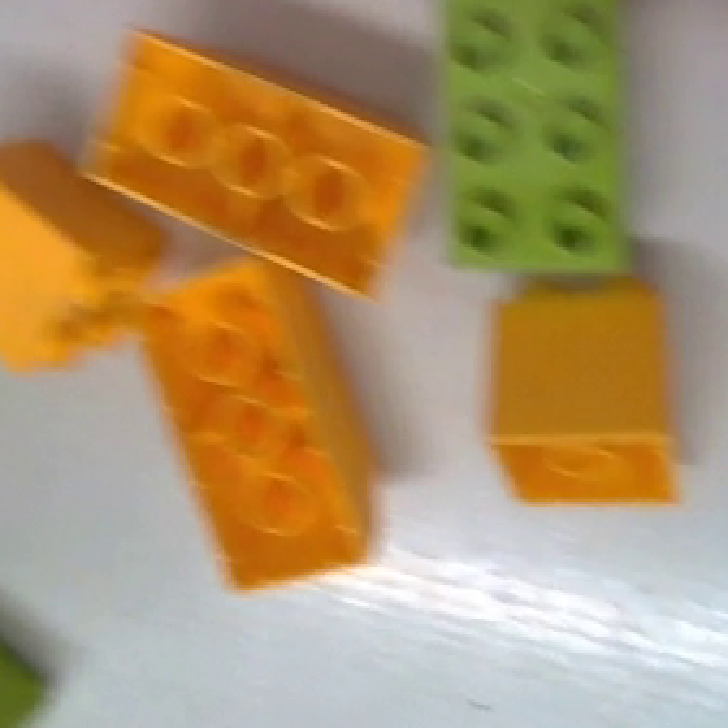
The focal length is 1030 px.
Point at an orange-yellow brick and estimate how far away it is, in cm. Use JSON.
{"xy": [583, 422], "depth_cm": 17.4}
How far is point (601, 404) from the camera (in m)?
0.175
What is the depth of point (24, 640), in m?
0.252
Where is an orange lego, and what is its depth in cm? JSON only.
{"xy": [248, 157], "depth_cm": 19.6}
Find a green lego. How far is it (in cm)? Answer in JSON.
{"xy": [536, 188], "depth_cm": 18.2}
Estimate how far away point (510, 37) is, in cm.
18.0
